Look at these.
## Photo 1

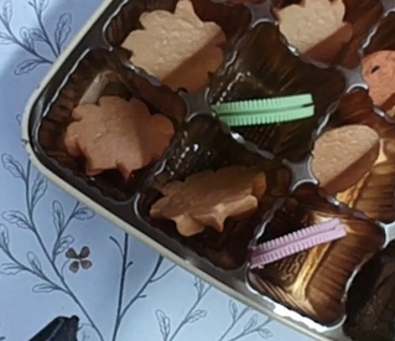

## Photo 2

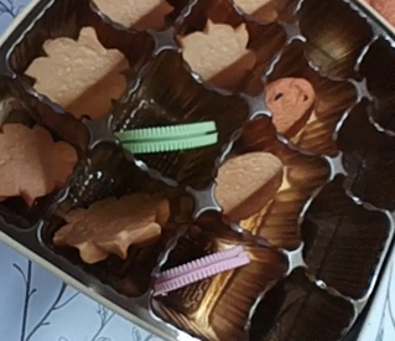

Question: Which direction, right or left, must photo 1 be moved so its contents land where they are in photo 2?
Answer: Left

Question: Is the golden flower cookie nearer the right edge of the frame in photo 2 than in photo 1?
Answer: No

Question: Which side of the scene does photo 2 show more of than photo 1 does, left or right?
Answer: Right

